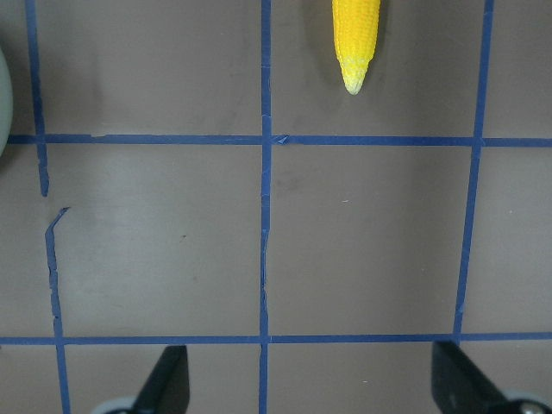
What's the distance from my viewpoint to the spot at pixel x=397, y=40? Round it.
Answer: about 43 cm
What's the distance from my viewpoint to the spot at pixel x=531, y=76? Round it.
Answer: about 44 cm
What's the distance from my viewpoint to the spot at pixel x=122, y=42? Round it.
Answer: about 42 cm
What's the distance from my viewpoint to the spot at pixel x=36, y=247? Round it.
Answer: about 46 cm
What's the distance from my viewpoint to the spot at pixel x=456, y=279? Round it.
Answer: about 48 cm
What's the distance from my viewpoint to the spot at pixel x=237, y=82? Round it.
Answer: about 43 cm
